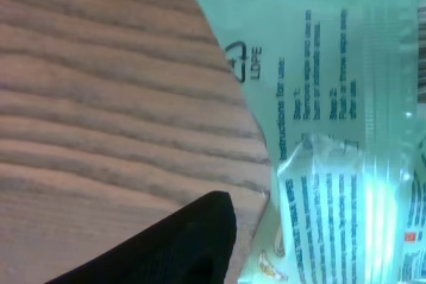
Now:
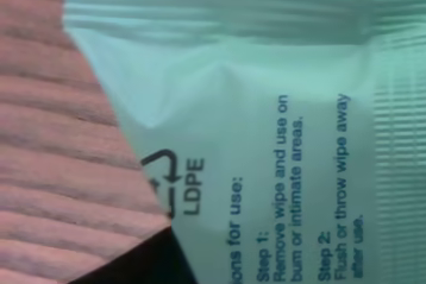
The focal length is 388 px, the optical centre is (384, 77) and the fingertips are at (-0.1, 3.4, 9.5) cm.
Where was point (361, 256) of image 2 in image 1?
[355, 104]
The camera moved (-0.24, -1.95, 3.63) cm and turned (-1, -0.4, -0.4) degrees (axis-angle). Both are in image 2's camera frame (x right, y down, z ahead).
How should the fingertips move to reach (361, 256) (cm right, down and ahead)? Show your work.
Match in image 1: (355, 104)
Lens distortion: small
Without the rotation = (355, 104) rotated by (1, 0.4, 0.4) degrees = (358, 97)
Shift in y = 97 - 256 = -159 px
Pixels from centre = 97 - 77 = 20 px
Depth = (focal length · move down - pixels from centre · move ahead) / shift = (388 · (-1.95) - 20 · 3.63) / (-159) = (-756.6 - 72.6) / (-159) = -829.2 / (-159) = 5.2 cm
Right of the camera = (x - centre x) · depth / focal length = (361 - 384) · 5.2 / 388 = -0.3 cm
Down from the camera = (y - centre y) · depth / focal length = (256 - 77) · 5.2 / 388 = 2.4 cm
From the fingertips = (right, down, depth) - fingertips = (-0.3, 2.4, 5.2) - (-0.1, 3.4, 9.5) = (-0.2, -1.0, -4.3) cm
Between the fingers? no
